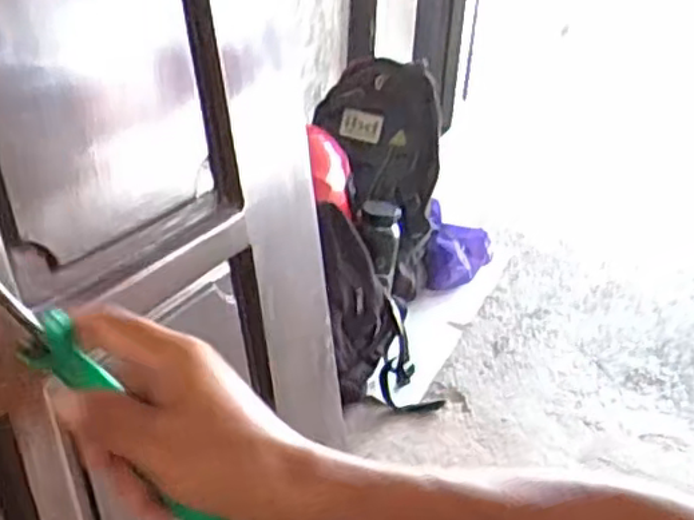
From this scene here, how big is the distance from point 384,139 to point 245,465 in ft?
4.671

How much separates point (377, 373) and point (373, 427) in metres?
0.102

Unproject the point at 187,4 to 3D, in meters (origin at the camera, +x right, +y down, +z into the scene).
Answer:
(-0.121, -0.195, 0.626)

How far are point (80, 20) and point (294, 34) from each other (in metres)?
1.386

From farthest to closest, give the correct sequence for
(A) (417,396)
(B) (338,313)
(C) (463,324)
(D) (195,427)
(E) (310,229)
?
(C) (463,324)
(A) (417,396)
(B) (338,313)
(E) (310,229)
(D) (195,427)

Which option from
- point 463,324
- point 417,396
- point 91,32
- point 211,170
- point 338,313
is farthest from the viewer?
point 463,324

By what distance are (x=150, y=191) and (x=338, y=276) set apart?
2.070 ft

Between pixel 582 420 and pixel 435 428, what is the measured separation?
0.863 ft

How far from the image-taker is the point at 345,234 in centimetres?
120.5

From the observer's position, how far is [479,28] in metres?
2.804

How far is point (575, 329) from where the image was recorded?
170.8cm

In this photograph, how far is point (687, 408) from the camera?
4.678 ft

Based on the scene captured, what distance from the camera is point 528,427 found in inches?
54.08

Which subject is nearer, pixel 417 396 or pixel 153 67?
pixel 153 67

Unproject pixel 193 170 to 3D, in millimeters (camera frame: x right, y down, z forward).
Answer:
(-123, -71, 649)

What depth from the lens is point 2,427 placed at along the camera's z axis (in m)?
0.473

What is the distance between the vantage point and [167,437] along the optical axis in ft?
1.186

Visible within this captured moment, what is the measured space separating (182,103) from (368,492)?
37.2 centimetres

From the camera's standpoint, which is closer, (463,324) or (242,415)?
(242,415)

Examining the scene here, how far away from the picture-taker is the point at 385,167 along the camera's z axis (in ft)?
5.703

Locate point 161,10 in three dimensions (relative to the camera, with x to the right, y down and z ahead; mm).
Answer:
(-135, -181, 595)

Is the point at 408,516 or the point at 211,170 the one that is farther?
the point at 211,170

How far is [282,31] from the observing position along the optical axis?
6.148ft
